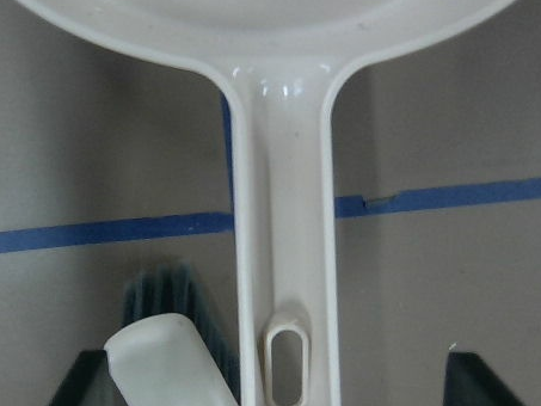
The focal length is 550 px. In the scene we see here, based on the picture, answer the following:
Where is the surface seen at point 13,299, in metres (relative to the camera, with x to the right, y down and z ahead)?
(-0.114, 0.043, 0.237)

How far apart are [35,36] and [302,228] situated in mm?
130

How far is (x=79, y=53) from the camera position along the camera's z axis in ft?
0.718

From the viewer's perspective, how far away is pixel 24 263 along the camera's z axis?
234 mm

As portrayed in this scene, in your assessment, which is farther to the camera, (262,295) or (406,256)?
(406,256)

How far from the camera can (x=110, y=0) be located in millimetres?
215

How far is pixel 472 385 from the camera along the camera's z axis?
0.125m

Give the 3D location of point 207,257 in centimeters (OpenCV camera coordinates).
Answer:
(-2.8, 2.4, 24.3)

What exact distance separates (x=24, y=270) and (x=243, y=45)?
5.28 inches

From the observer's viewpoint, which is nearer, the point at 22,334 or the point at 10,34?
the point at 10,34

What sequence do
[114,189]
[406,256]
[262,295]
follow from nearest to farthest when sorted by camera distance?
[262,295] < [114,189] < [406,256]

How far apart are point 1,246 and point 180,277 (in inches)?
3.10

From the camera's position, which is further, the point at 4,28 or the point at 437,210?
the point at 437,210

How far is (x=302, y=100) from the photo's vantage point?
22.0 centimetres

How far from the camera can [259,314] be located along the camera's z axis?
0.211 m

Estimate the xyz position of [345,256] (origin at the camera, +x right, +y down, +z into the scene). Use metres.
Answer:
(0.034, 0.024, 0.250)

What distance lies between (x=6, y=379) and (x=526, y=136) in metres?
0.256

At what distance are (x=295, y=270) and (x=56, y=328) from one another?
0.113 meters

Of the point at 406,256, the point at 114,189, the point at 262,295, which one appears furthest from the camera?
the point at 406,256

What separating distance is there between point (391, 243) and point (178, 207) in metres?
0.096

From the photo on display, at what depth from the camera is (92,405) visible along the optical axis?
115 mm

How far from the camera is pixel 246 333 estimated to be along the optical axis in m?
0.198

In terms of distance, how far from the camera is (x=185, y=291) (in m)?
0.244
